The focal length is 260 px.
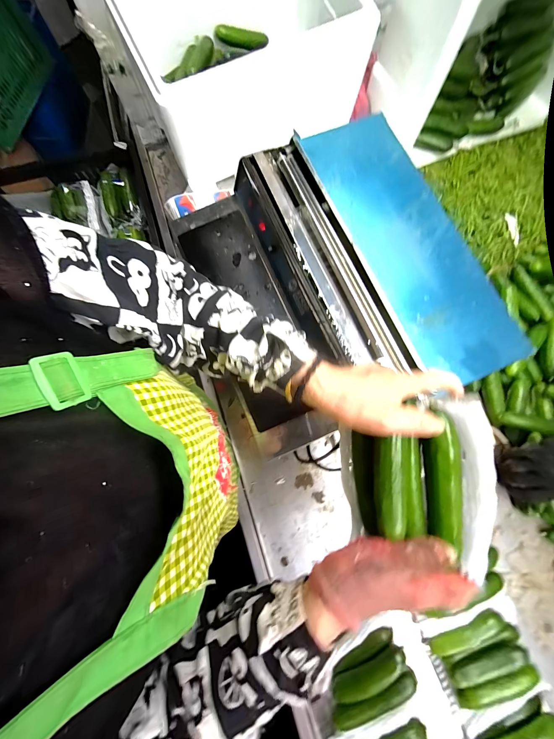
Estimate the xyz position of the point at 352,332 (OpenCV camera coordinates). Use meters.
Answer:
(0.113, -0.056, 0.382)

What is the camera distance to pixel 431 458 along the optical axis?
250 mm

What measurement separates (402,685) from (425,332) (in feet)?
1.75

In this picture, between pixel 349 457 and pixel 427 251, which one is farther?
pixel 427 251

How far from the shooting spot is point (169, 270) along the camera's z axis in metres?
0.26

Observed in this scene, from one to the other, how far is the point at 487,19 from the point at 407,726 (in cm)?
132.4

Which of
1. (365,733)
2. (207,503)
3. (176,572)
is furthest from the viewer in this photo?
(365,733)

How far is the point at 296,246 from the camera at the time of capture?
0.40 meters

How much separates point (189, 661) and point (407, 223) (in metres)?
0.63

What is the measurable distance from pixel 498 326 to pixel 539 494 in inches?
12.06

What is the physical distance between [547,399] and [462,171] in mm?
563

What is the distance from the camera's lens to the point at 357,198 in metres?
0.43

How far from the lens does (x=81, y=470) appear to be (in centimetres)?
15.2

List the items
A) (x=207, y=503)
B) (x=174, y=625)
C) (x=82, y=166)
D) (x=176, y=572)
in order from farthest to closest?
(x=82, y=166)
(x=207, y=503)
(x=176, y=572)
(x=174, y=625)

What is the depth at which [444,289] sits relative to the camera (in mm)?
395

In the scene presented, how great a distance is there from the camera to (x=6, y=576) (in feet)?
0.39

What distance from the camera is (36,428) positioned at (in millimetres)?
136

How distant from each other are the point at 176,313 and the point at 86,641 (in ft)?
0.78

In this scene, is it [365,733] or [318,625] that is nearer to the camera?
[318,625]

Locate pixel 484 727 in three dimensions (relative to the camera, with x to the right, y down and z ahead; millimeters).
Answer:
(316, 546, 390)

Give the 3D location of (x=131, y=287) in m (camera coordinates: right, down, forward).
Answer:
(-0.125, -0.070, 0.220)

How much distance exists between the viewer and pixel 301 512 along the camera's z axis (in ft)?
1.61

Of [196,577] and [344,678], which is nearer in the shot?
[196,577]
